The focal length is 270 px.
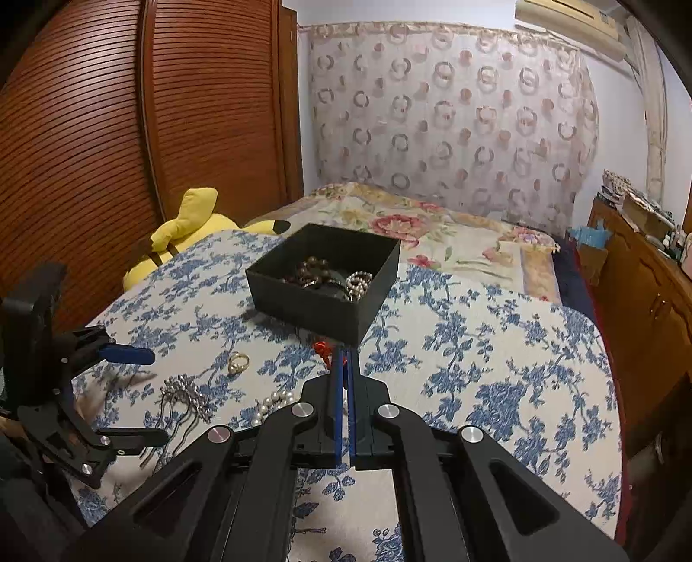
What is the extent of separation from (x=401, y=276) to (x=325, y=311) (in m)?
0.14

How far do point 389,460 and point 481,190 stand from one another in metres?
2.11

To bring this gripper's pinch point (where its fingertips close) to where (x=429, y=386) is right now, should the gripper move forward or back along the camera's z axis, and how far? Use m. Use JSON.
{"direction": "forward", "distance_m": 0.084}

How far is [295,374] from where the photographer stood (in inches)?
9.07

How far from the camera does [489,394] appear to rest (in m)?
0.20

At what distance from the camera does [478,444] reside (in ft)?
0.20

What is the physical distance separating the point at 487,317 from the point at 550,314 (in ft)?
0.34

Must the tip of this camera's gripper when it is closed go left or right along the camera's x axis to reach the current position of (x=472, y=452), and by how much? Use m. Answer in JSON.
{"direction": "right", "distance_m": 0.034}

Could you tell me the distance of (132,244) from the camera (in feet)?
2.33

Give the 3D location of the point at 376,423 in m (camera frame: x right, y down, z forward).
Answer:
(0.010, 0.041, 0.075)

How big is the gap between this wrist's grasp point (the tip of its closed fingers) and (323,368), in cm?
11.2

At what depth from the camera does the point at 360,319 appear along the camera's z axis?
231mm

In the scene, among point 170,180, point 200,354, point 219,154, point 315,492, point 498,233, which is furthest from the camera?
point 498,233

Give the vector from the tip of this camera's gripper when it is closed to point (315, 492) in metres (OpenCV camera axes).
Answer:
(-0.021, 0.103, 0.016)

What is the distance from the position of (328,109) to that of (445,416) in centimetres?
234.1

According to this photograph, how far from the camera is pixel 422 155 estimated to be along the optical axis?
1.78 meters

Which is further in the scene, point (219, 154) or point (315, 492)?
point (219, 154)

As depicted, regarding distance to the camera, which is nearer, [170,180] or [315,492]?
[315,492]

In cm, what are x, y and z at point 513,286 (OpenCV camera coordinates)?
(57.4, -1.7, 77.7)

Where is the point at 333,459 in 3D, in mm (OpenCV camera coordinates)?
(-3, 48, 65)

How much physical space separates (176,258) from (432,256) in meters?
0.82

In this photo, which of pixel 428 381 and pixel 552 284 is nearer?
pixel 428 381

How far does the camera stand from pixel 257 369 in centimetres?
23.3

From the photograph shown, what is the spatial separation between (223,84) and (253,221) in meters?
0.64

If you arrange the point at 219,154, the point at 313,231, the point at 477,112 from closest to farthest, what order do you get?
1. the point at 313,231
2. the point at 219,154
3. the point at 477,112

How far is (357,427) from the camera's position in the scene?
7.4 cm

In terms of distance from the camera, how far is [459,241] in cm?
103.9
